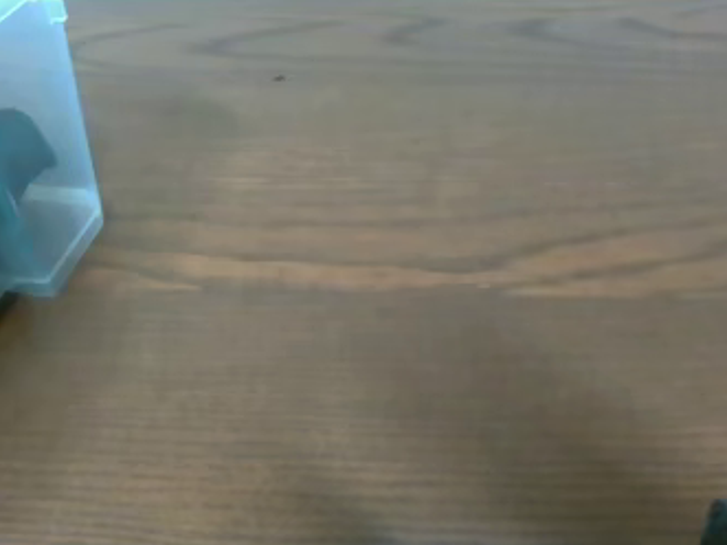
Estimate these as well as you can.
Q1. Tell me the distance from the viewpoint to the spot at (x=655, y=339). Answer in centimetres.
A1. 29 centimetres.

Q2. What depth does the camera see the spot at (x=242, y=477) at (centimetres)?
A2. I'd say 25 centimetres.

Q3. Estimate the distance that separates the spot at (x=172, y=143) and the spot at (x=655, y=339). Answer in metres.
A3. 0.28 metres or so.

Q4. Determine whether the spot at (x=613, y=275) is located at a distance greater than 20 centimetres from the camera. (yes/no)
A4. Yes

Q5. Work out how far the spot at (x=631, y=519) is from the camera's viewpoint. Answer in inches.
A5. About 9 inches from the camera.

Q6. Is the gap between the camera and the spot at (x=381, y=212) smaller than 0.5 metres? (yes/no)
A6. Yes

